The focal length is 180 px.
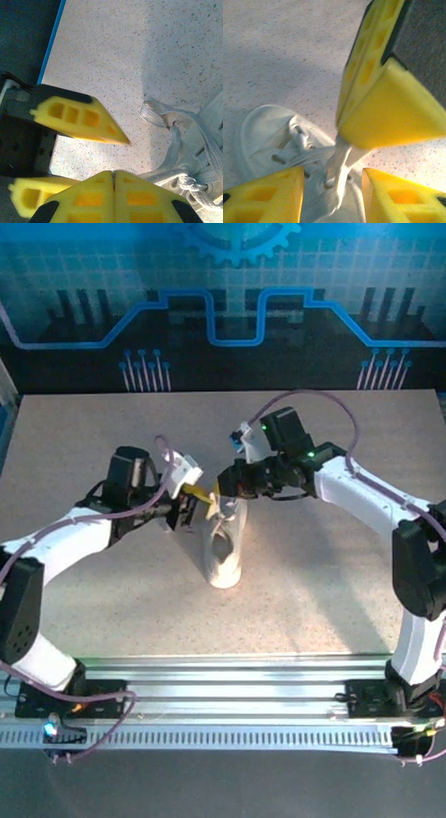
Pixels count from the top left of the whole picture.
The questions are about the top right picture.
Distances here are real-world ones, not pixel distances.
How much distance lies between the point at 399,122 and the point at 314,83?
259 millimetres

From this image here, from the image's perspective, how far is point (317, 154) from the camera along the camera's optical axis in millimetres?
171

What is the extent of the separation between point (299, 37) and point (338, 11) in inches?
6.38

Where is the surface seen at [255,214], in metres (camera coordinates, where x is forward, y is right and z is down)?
(0.058, -0.026, 0.034)

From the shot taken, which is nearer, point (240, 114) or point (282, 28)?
point (240, 114)

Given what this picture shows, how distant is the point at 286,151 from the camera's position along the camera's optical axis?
6.96 inches

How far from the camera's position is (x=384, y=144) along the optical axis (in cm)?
7.2

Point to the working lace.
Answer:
(338,158)

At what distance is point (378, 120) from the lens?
64 millimetres

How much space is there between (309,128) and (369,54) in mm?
149

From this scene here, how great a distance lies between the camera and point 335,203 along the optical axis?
135 millimetres

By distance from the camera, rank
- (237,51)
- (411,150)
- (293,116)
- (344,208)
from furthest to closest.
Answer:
(237,51) → (411,150) → (293,116) → (344,208)

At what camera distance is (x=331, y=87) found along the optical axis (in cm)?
31.3

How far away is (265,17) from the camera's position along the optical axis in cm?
37.8

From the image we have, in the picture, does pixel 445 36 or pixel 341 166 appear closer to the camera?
pixel 445 36

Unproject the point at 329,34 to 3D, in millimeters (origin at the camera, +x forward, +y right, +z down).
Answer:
(399, -11, -171)

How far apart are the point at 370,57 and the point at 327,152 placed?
125 millimetres

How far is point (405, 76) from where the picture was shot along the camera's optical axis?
52 mm
